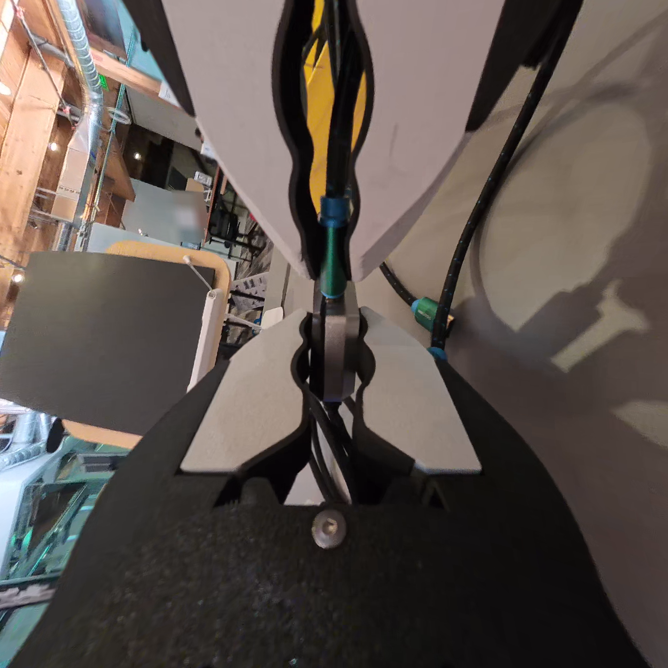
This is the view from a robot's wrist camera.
In this picture, how far from the camera is the white table at pixel [564, 231]?
=> About 13.9cm
Say whether the spot at pixel [472, 145] sits closer to the lens than the grey metal switch at pixel [336, 356] does.
=> No
Under 750cm from the camera, the spot at pixel [53, 150]?
=> Yes
How far from the camera would you say the green HDMI plug at pixel [331, 253] is?
=> About 9.5cm
does the tan board at pixel [221, 275] exceed 30cm in distance from the camera
=> Yes
Which is at less depth: the spot at pixel [92, 25] or the spot at pixel [15, 367]?
=> The spot at pixel [15, 367]
Determine whether the spot at pixel [68, 328] or the spot at pixel [292, 471] is closer to the camera.
=> The spot at pixel [292, 471]
